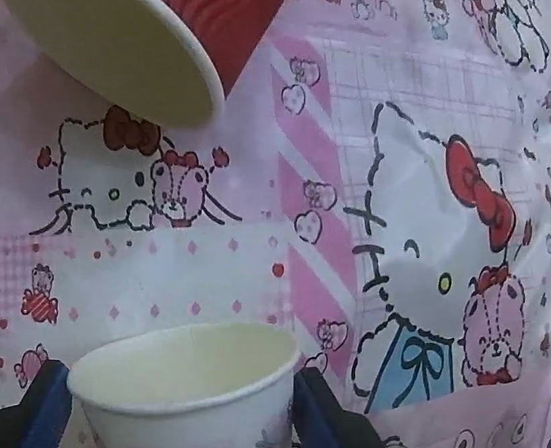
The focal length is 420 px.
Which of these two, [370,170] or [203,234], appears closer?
[203,234]

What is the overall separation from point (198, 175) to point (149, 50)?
0.221ft

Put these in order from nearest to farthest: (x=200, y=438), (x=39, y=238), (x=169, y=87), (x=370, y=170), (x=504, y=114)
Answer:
(x=200, y=438), (x=169, y=87), (x=39, y=238), (x=370, y=170), (x=504, y=114)

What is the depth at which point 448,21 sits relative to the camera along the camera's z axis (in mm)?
198

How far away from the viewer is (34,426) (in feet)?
0.22

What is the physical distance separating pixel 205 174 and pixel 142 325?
2.52 inches

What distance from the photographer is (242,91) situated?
16.9 cm

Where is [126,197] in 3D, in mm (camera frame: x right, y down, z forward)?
(-57, -11, 153)

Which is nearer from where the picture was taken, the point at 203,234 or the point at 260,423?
the point at 260,423

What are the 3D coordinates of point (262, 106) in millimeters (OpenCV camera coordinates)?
(-4, -50, 171)

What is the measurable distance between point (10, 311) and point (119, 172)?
7.0 cm

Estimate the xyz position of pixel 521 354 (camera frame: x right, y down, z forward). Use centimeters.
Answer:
(14.1, 6.5, 19.3)

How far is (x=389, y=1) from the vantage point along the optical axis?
191mm

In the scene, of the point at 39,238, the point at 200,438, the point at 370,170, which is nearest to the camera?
the point at 200,438

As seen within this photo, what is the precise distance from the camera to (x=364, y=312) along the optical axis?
0.17 m

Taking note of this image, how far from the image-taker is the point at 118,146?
15.5 centimetres

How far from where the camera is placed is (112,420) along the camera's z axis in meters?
0.08

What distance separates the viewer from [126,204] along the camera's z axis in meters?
0.15

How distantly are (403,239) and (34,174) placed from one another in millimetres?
154

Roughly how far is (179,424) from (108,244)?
8.8cm

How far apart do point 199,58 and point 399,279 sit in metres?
0.12

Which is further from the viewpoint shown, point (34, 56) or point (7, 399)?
point (34, 56)

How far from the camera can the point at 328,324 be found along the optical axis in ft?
0.52
